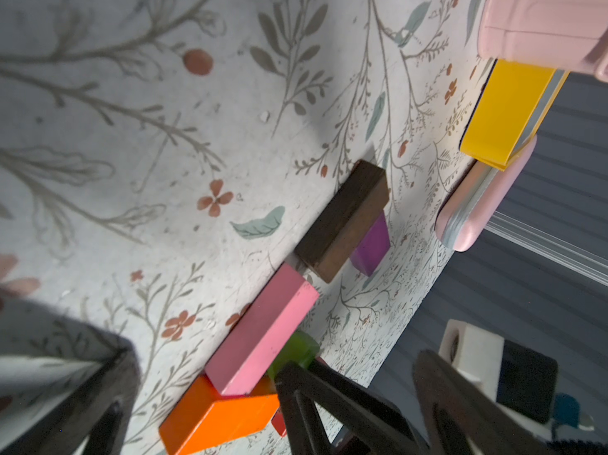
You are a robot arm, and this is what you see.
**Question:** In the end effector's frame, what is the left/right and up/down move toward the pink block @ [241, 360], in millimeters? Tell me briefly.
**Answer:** It's 17 mm left and 28 mm down.

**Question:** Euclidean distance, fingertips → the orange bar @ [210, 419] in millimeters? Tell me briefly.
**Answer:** My estimate: 59 mm.

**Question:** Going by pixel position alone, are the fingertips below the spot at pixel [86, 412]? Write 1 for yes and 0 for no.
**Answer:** 0.

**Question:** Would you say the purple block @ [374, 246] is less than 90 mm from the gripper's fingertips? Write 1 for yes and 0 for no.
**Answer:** 0

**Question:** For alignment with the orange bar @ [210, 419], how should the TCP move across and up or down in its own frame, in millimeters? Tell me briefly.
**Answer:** Move 31 mm left and 50 mm down.

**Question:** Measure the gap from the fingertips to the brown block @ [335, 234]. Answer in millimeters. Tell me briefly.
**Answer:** The brown block @ [335, 234] is 63 mm away.

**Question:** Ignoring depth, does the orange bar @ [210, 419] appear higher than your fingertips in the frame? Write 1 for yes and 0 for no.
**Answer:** 0.

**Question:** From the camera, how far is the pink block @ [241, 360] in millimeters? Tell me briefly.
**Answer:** Close to 127 mm.

